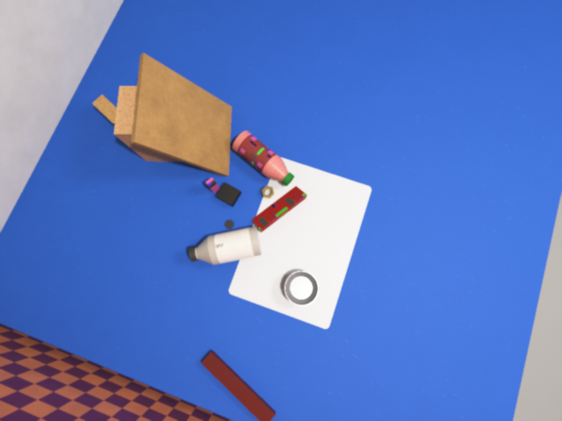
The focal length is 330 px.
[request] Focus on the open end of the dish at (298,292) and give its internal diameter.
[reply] 2.7 inches
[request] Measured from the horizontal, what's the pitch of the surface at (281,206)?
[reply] 42 degrees
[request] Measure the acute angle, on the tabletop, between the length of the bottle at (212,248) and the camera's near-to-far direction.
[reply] 83 degrees
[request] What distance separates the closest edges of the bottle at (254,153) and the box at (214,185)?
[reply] 3.3 inches
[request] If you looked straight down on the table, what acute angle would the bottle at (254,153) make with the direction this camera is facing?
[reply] 45 degrees
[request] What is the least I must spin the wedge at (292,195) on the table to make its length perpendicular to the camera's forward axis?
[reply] 38 degrees
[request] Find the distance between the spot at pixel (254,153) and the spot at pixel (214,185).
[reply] 4.4 inches
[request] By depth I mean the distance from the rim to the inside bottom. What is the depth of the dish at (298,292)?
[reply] 1.2 inches
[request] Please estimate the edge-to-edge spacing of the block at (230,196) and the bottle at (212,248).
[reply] 2.4 inches
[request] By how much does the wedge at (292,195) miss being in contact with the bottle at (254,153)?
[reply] 0.6 inches
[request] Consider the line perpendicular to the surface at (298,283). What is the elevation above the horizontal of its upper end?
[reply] 89 degrees
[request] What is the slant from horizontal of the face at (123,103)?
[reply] 0 degrees
